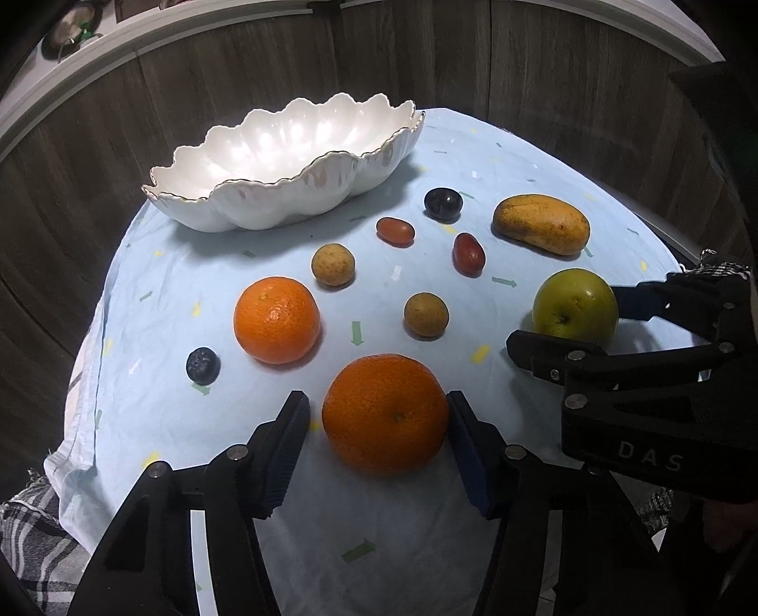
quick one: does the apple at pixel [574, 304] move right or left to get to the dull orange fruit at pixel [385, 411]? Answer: left
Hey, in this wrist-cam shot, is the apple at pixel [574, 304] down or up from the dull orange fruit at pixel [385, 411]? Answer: up
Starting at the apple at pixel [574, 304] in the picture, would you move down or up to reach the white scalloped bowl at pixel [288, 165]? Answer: up
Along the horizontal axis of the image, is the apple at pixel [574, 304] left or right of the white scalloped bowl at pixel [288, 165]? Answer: right
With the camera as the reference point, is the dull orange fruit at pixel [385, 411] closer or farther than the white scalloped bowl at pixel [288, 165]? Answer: closer
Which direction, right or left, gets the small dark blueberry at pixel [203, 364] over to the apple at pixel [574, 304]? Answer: right
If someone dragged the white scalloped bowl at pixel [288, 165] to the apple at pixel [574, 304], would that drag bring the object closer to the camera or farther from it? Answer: closer
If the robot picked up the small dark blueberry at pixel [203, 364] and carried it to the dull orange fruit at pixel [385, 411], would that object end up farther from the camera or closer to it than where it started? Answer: closer
